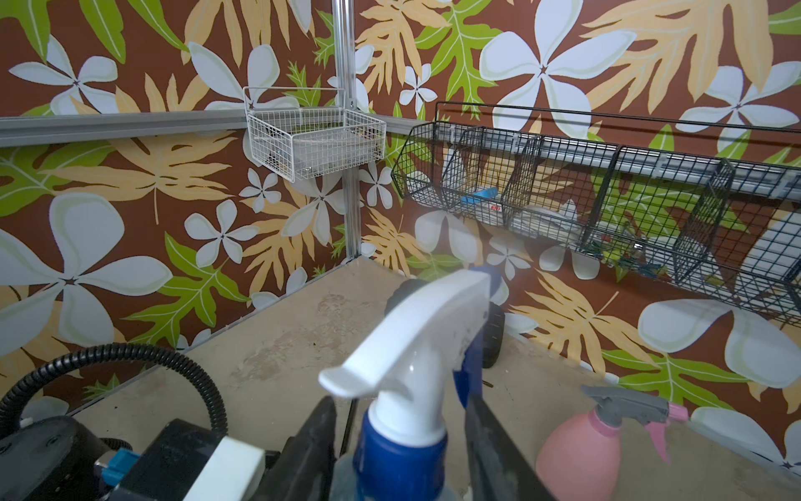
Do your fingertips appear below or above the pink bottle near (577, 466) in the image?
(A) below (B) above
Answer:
(B)
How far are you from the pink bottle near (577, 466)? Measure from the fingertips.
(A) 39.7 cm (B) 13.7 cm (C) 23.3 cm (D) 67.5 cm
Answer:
(A)
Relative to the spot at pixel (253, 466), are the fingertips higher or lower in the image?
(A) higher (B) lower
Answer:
(A)
